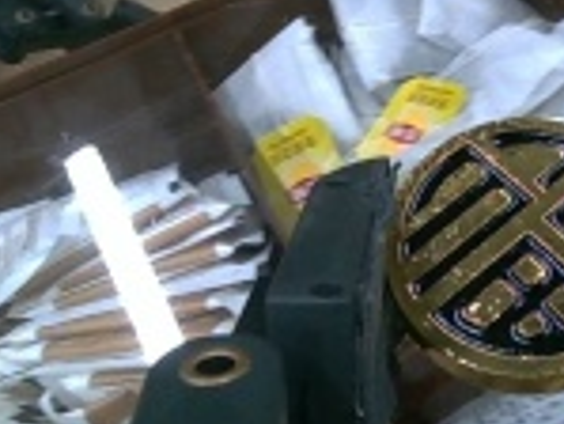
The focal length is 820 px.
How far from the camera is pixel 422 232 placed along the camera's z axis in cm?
9.5

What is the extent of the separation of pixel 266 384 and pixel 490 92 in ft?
0.548

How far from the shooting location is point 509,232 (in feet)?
0.300

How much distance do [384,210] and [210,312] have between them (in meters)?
0.125

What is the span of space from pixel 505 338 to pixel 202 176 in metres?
0.180

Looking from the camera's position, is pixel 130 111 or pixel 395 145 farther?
pixel 130 111

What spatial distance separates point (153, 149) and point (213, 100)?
2.4 cm

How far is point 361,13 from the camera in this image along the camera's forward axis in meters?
0.252

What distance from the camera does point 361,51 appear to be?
0.247m

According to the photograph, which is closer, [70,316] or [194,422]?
[194,422]

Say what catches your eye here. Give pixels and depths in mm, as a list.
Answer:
- round gold-and-black disc [528,255]: 90 mm

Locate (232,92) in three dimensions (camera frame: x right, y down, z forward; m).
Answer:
(-0.014, -0.037, 0.262)

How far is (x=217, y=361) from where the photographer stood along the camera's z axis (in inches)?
2.88

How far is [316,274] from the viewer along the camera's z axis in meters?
0.078

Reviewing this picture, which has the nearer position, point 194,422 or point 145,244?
point 194,422

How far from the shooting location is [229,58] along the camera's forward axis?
0.855 feet

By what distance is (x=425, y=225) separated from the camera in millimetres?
95

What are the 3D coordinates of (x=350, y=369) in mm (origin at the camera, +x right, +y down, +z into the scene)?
(6, 14, 73)
